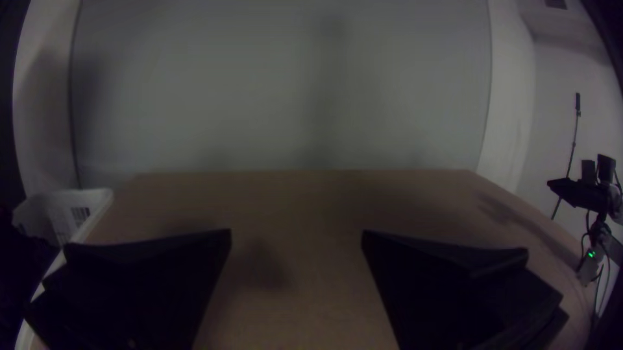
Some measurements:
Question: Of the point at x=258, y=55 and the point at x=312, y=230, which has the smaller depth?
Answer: The point at x=312, y=230.

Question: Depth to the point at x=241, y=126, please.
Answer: 62.6 centimeters.

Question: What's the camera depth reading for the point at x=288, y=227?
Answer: 32.5 centimeters.

